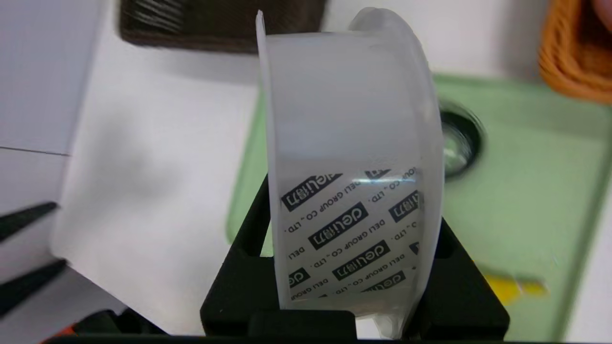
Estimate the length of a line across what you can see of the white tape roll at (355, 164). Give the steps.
Real span: about 3.7 cm
Opposite edges: (268, 170), (443, 157)
Span in the image = sqrt((443 - 268)^2 + (170 - 157)^2) = 175 px
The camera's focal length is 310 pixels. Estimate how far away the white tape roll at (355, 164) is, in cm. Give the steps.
Depth = focal length * real span / span in the image = 310 * 3.7 / 175 = 6.6 cm
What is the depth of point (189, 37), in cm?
36.9
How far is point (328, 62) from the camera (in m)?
0.07
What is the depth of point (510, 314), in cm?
29.3
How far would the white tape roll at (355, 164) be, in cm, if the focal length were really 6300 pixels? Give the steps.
Depth = focal length * real span / span in the image = 6300 * 3.7 / 175 = 133.2 cm
